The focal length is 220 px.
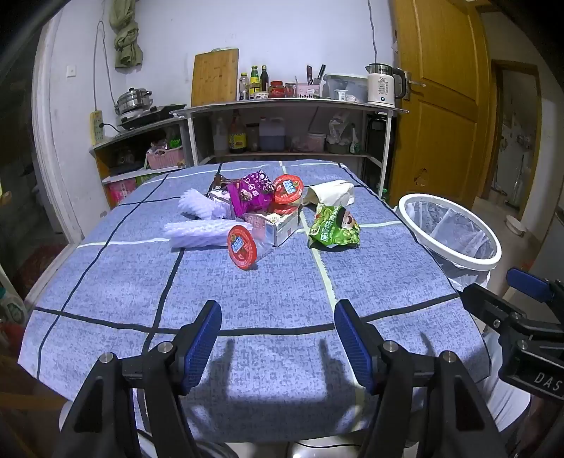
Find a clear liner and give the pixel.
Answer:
[449,229]

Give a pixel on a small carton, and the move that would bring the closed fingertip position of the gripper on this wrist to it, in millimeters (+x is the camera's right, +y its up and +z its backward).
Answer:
(279, 227), offset (0, 57, -128)

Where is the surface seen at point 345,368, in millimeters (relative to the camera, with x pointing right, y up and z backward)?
(50, -92, -140)

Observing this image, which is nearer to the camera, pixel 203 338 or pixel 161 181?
pixel 203 338

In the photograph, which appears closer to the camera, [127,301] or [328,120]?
[127,301]

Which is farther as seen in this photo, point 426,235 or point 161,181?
point 161,181

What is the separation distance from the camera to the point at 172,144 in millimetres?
954

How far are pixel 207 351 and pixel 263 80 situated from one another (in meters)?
1.48

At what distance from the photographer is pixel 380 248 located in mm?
261

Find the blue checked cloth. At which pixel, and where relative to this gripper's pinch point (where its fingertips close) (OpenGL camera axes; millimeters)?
[268, 282], offset (-11, -2, -92)

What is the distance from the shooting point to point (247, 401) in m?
0.12

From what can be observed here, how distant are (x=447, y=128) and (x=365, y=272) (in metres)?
1.40

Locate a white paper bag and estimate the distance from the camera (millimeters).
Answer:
(330,192), 320 millimeters

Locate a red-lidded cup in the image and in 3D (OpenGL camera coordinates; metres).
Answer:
(241, 247), at (-0.040, -0.001, -0.230)

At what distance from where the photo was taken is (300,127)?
1295 mm

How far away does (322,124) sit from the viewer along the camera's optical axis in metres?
1.28

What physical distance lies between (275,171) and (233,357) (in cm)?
45.3

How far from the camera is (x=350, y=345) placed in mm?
88

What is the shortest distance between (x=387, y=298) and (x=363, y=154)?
1.29 m

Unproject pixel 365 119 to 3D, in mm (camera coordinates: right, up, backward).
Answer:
(580, 851, -1195)

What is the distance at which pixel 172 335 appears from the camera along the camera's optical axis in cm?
16.4

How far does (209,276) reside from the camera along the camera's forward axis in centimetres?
23.1

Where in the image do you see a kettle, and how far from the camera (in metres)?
(382, 86), 0.740 metres
